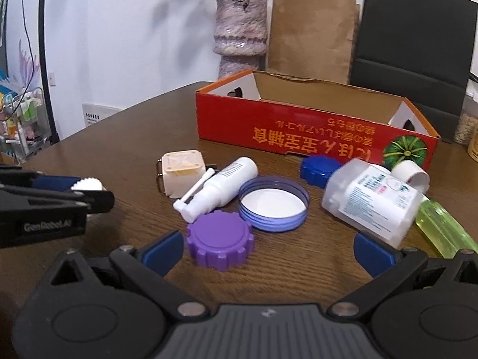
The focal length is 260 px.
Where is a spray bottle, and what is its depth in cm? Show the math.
Position in the image: (221, 185)
Endpoints: (204, 174), (229, 202)
Size in the image = √((229 − 204)² + (202 − 174)²) = 38 px
Actual size ≈ 3.7 cm
Distance = focal length × actual size / size in the image = 260 × 3.7 / 38 = 25.3 cm
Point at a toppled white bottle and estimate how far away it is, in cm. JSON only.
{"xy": [372, 201], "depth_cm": 21.1}
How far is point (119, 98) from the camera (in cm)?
94.2
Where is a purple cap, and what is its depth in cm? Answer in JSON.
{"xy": [219, 245], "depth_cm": 18.6}
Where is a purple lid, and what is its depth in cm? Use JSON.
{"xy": [274, 203], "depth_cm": 25.5}
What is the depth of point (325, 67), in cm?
55.8
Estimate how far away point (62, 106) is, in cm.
113.5
